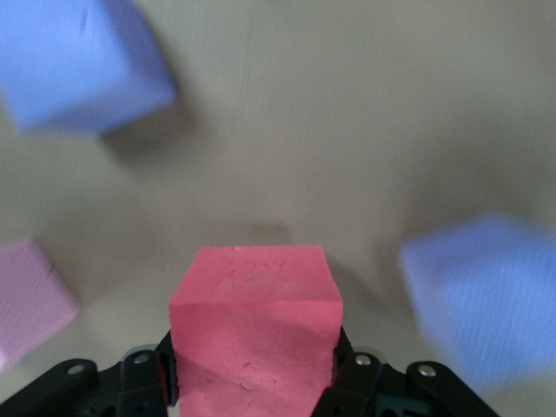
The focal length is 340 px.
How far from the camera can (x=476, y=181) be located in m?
0.204

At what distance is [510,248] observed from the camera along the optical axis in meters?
0.153

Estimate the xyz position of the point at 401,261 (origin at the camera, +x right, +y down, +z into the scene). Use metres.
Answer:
(0.077, 0.031, 0.213)

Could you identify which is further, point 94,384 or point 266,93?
point 266,93

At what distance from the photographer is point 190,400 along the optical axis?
122 millimetres

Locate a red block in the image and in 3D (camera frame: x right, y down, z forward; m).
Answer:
(257, 331), at (-0.008, 0.041, 0.116)

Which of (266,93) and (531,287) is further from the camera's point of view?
(266,93)

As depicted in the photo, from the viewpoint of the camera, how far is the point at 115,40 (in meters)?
0.143

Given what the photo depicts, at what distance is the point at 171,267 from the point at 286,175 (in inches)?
3.77

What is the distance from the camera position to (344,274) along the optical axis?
0.710ft

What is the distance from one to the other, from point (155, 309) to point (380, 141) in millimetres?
182

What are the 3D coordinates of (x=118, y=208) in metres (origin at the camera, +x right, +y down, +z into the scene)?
(-0.104, -0.002, 0.215)

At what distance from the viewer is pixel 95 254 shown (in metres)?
0.221

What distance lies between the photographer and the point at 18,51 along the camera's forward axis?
0.144 meters

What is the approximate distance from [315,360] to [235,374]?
29mm

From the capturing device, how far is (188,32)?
0.197 meters

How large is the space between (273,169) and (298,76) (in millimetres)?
57

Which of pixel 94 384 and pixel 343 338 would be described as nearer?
pixel 94 384
